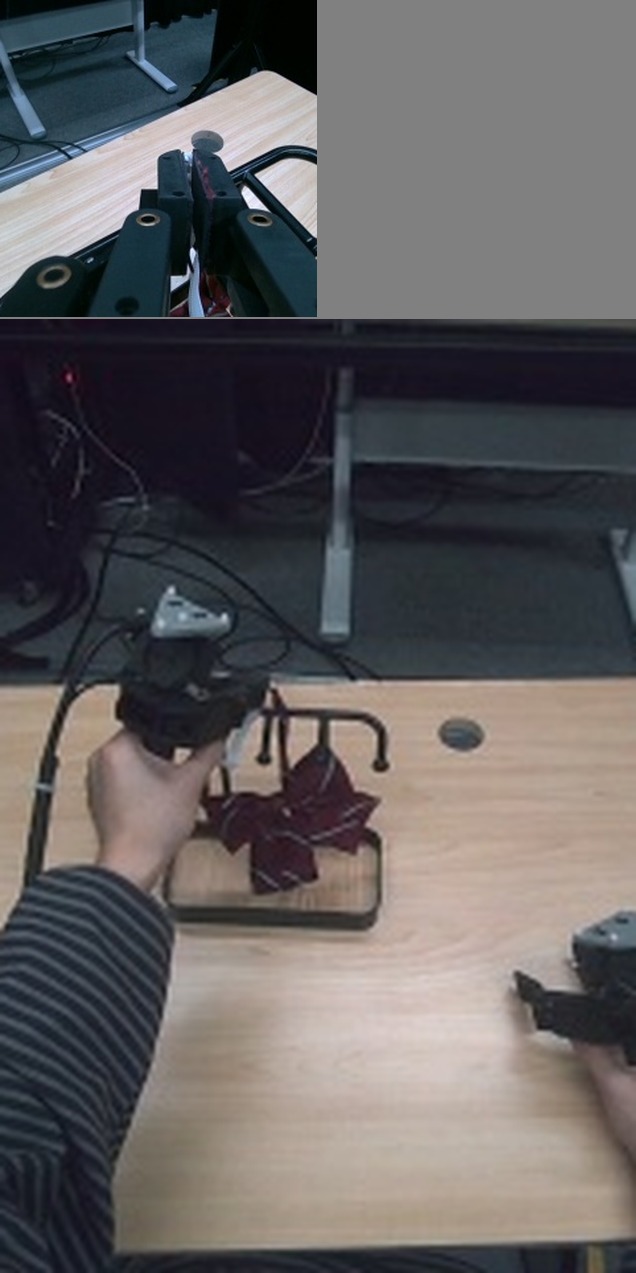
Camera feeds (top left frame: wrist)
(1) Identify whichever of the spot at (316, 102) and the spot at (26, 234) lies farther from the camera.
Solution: spot at (316, 102)
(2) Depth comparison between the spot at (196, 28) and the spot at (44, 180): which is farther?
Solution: spot at (196, 28)
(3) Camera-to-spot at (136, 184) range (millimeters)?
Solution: 381
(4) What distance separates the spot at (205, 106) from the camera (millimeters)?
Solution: 498
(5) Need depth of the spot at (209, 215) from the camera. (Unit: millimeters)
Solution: 79
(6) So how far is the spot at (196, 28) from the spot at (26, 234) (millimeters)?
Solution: 2202
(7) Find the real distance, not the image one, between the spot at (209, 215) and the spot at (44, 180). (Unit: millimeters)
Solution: 345
